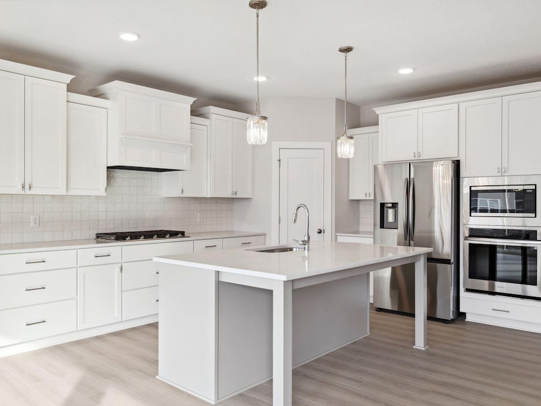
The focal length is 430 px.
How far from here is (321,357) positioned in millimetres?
3492

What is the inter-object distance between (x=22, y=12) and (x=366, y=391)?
3544 mm

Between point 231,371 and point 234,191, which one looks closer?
point 231,371

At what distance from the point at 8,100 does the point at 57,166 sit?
2.18ft

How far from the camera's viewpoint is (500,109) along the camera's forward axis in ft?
14.5

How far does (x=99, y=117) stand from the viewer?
424 cm

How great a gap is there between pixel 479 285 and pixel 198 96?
3.92 m

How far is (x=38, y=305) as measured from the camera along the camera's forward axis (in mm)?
3534

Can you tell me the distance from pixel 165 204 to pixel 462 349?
346cm

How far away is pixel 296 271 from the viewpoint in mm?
2368

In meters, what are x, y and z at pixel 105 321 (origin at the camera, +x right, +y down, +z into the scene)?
(-1.53, 1.10, 3.98)

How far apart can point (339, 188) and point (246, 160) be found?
4.20ft

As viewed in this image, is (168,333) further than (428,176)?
No

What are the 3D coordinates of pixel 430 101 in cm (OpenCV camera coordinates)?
(175, -111, 481)

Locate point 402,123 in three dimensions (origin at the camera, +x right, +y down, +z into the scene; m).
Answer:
(1.52, -0.92, 5.05)

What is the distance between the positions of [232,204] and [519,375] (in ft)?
12.9

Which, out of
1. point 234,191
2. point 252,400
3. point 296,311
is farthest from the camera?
point 234,191

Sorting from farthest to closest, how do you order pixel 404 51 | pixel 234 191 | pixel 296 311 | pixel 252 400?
pixel 234 191 → pixel 404 51 → pixel 296 311 → pixel 252 400

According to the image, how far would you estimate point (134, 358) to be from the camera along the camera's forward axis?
337 centimetres

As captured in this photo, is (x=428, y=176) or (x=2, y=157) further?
(x=428, y=176)

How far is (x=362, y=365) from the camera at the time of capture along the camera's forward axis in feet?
10.9

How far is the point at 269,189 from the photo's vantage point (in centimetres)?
565

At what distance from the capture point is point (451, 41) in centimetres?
372
